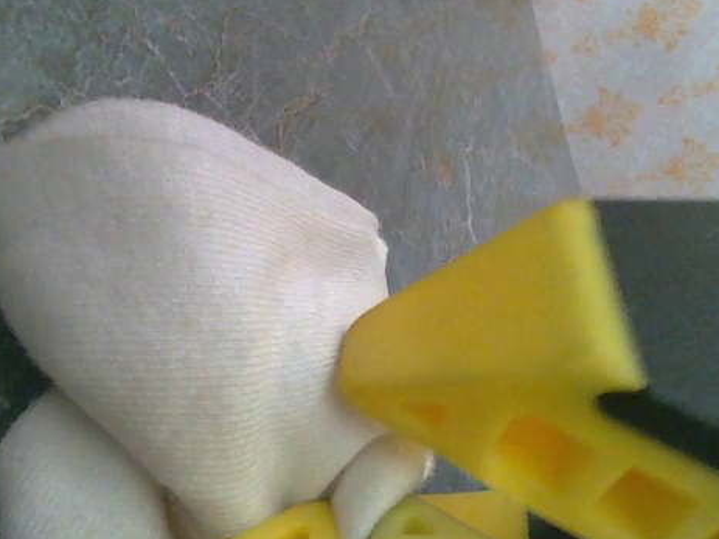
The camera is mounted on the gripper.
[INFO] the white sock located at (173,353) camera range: 7.9 cm
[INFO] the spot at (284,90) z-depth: 15.8 cm
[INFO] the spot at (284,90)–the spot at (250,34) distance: 1.6 cm
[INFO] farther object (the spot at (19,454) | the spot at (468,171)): The spot at (468,171)
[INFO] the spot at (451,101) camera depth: 28.0 cm
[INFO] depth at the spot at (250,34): 14.9 cm
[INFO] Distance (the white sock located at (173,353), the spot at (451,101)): 22.8 cm
